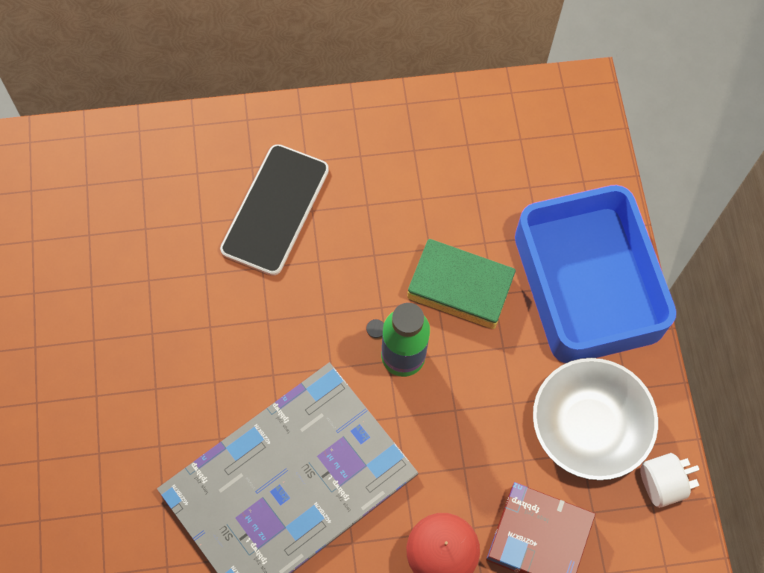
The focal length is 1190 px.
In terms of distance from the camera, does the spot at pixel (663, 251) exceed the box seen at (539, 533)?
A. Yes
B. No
A
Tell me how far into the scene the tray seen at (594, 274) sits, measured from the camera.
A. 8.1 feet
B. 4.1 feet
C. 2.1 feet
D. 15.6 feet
B
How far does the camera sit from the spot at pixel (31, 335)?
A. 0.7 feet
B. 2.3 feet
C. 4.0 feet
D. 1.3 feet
C
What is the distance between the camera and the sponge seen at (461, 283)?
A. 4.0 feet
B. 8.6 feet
A
